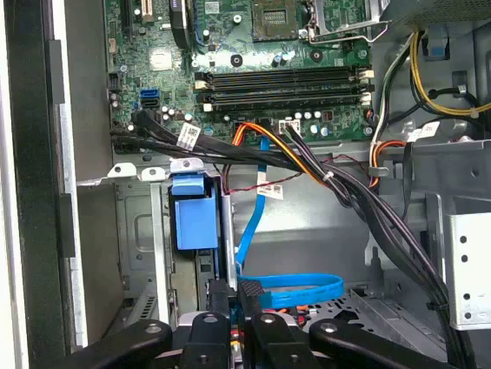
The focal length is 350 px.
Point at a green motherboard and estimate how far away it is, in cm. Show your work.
Pixel: (281, 39)
Edge pixels: (107, 46), (368, 46)
Size in the image = 368 - 107 = 261 px
Actual size ≈ 24.2 cm
Distance = focal length · actual size / size in the image = 350 · 24.2 / 261 = 32.5 cm
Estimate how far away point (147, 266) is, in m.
0.33
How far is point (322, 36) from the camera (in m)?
0.32
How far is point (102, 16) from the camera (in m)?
0.32
